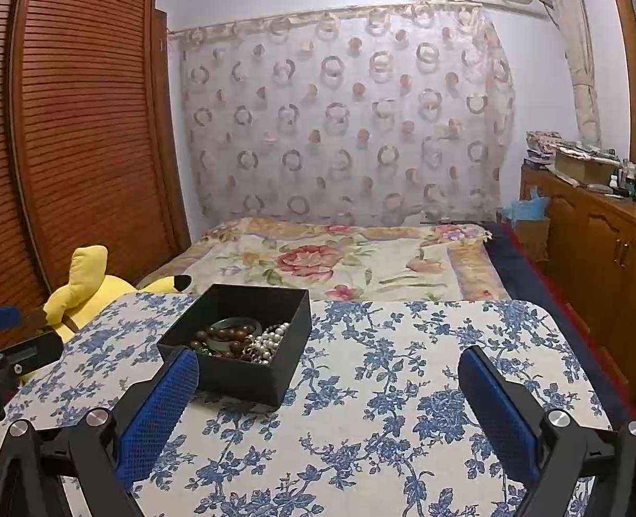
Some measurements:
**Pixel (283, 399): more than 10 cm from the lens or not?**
Yes.

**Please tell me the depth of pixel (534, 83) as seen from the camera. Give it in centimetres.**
160.0 cm.

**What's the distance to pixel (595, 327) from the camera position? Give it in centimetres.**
106.3 cm.

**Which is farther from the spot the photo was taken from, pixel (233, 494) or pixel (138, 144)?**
Pixel (138, 144).

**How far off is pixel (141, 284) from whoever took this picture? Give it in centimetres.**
103.5 cm.

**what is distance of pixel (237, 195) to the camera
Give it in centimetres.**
230.3 cm.

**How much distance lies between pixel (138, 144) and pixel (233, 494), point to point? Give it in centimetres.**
133.8 cm.

